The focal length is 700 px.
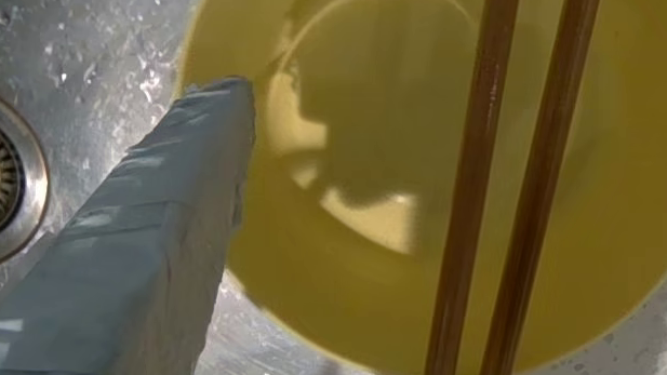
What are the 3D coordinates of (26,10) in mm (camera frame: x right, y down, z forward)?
(-180, -106, 435)

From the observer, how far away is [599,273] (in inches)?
7.08

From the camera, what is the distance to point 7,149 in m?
0.457

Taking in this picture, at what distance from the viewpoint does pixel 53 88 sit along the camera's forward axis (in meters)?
0.444

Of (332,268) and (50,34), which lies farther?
(50,34)

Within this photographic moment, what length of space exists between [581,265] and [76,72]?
350 mm

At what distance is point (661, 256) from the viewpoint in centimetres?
16.9

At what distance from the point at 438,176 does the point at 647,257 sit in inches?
2.74

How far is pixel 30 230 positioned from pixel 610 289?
1.272ft

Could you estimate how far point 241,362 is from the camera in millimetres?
470

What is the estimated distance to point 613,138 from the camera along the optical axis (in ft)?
0.622

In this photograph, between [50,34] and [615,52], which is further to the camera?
[50,34]

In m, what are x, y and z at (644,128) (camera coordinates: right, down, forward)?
(0.086, -0.016, 0.182)

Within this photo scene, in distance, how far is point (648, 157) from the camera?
18.0 cm

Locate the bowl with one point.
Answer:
(377,86)

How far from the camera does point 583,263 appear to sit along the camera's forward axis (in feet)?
0.605

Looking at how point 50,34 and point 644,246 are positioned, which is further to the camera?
point 50,34

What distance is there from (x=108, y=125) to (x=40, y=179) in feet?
0.182
